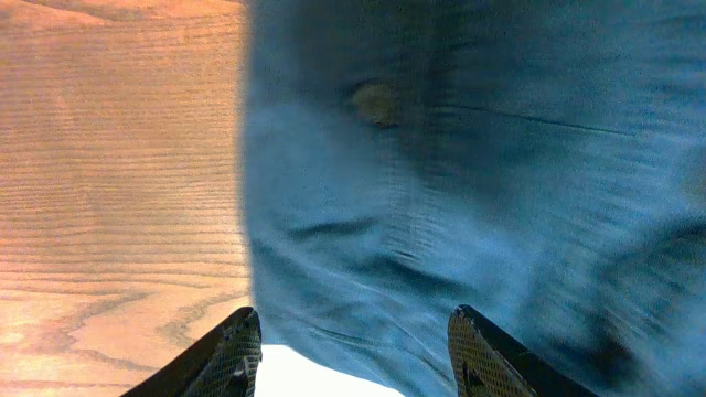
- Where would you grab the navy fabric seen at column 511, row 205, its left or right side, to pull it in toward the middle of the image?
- left
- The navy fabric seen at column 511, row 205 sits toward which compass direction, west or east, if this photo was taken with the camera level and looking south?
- west
